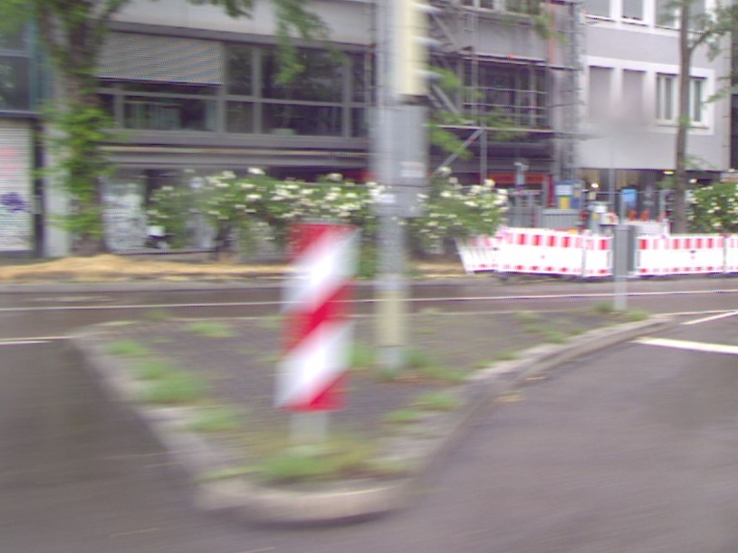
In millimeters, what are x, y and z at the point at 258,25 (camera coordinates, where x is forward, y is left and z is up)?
(24008, 2912, 6498)

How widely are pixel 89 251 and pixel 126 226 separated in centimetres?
547

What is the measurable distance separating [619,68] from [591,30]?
185 centimetres

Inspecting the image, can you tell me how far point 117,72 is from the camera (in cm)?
2235

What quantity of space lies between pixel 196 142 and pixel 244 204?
590cm

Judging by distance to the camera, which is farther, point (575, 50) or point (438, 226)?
point (575, 50)

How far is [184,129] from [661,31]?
1712cm

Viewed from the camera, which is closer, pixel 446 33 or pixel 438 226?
pixel 438 226

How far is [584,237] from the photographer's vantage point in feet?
68.0

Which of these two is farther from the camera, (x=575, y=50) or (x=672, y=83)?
(x=672, y=83)

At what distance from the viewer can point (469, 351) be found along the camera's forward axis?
330 inches

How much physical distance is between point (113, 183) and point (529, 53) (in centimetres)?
1213

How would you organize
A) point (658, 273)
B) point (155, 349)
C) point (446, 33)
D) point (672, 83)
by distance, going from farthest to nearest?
point (672, 83)
point (446, 33)
point (658, 273)
point (155, 349)

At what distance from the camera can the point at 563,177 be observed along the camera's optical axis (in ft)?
79.2

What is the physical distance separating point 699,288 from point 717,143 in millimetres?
11551

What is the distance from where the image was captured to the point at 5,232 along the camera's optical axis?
21.9 m

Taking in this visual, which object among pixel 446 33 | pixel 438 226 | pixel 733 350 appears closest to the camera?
pixel 733 350

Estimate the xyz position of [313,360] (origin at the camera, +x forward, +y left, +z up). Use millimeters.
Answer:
(5032, 290, -445)

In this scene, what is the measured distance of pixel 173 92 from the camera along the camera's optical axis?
23.1 m

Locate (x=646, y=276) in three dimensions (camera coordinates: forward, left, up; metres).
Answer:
(21.61, -6.92, -0.01)

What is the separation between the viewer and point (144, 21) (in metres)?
22.4

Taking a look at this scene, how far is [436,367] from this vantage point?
24.0ft

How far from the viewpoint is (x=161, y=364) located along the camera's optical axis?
23.8 feet
